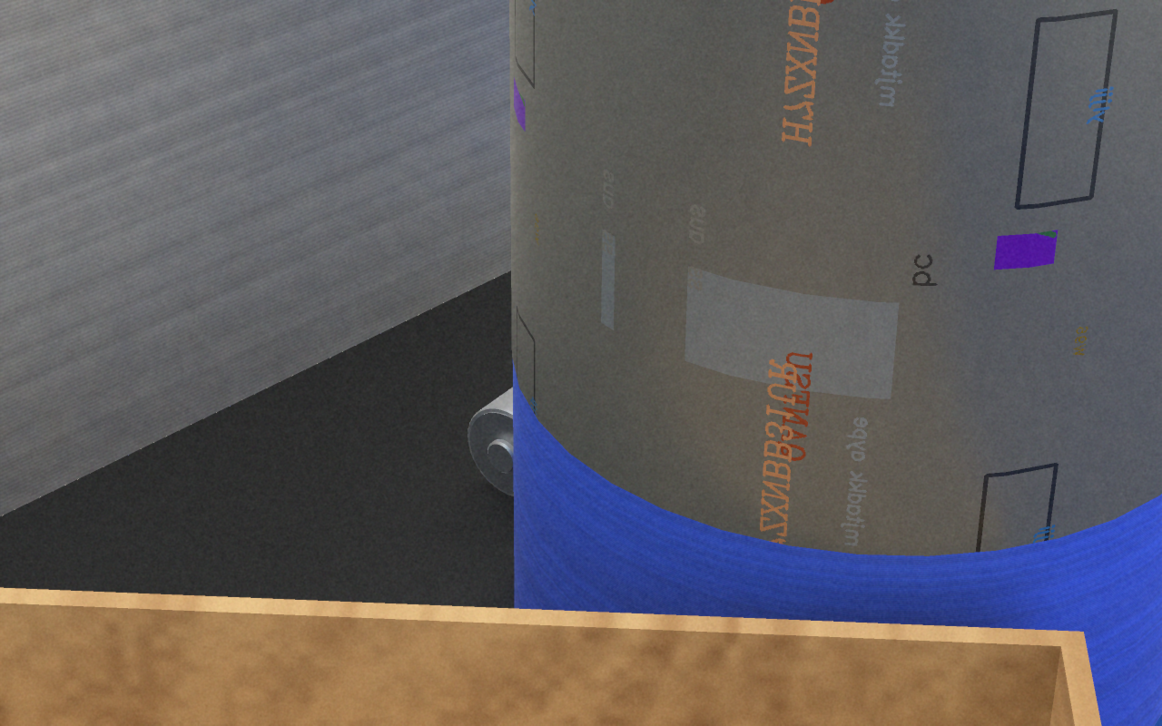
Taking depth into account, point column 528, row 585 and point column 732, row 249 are 72 mm apart.
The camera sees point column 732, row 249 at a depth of 258 mm.
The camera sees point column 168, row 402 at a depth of 361 mm.
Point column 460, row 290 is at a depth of 399 mm.
